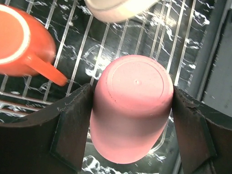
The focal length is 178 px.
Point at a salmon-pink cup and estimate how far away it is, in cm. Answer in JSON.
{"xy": [134, 106], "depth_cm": 11.1}
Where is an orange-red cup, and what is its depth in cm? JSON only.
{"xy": [14, 40], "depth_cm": 16.9}
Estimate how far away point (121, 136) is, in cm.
12.5
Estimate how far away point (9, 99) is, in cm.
27.7
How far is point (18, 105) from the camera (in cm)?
28.1
